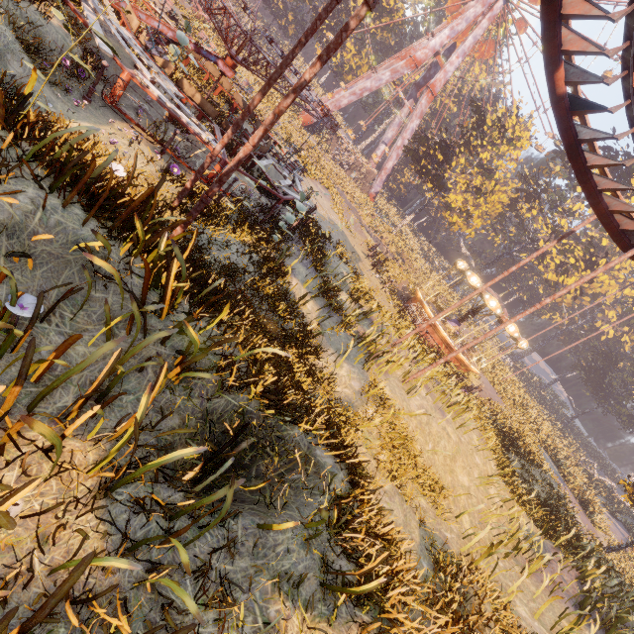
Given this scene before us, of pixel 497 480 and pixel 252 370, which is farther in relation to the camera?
pixel 497 480

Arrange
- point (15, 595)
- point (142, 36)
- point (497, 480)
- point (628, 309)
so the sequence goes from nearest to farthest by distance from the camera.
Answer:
point (15, 595) < point (142, 36) < point (497, 480) < point (628, 309)

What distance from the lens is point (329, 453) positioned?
500 cm

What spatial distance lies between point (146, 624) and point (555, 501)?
67.6 ft

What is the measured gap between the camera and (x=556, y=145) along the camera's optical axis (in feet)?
137

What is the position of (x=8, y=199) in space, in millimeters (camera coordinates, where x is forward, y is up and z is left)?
(2773, 1027, 2700)

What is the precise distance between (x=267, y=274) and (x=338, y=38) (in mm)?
5962

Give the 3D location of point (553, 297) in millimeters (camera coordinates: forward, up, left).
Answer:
(10508, 640, -7832)

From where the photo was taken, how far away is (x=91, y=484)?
2.84 meters

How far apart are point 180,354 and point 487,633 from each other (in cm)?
710

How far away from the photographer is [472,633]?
195 inches

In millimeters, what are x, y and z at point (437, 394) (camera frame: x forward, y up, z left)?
(14914, -3659, -5663)

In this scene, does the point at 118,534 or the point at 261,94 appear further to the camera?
the point at 261,94

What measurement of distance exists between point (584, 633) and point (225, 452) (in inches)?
481

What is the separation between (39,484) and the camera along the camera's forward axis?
2467mm

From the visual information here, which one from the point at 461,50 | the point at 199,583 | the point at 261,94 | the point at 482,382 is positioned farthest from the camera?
the point at 461,50

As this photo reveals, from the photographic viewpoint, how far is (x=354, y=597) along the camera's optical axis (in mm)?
3715

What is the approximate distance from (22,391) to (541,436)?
33964 millimetres

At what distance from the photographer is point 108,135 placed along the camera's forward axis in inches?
294

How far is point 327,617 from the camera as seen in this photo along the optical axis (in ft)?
10.9

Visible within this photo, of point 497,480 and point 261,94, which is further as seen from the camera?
point 497,480

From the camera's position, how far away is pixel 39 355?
10.5 ft

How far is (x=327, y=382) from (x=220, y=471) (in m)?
6.00
